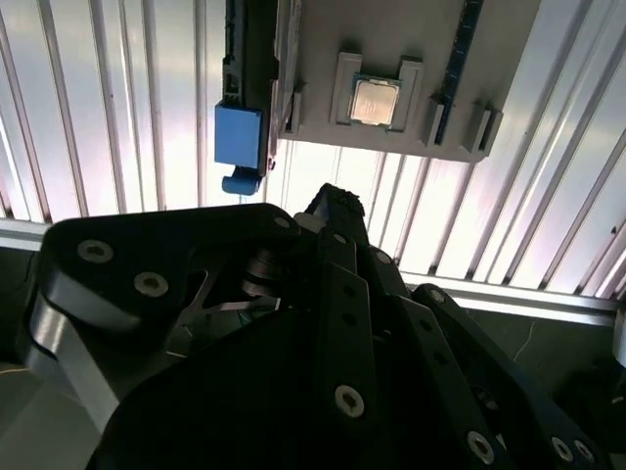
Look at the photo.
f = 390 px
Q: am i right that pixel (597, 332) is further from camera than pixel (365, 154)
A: Yes.
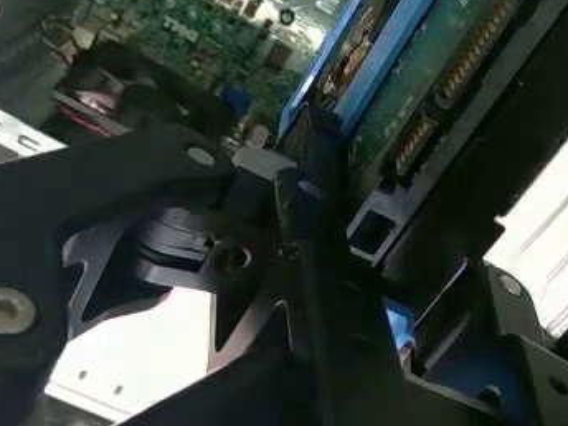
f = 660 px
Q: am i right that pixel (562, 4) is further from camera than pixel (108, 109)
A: No.
